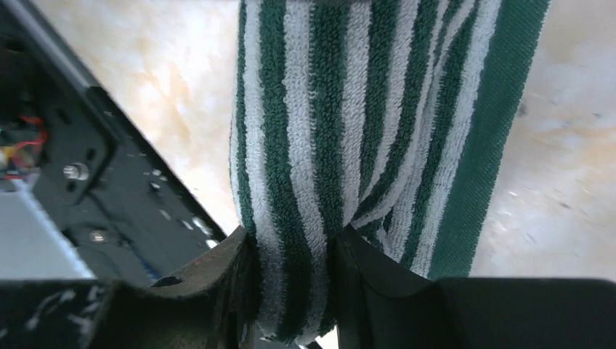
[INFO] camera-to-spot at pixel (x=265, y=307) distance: 11.2cm
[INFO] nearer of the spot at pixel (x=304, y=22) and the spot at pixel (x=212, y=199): the spot at pixel (x=304, y=22)
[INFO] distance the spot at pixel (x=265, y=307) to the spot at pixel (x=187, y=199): 12.1cm
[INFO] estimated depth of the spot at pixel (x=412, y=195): 13.3cm
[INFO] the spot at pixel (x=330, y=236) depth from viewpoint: 10.7cm
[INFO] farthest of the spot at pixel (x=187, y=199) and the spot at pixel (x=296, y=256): the spot at pixel (x=187, y=199)
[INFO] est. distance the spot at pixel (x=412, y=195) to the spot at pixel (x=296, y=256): 5.8cm
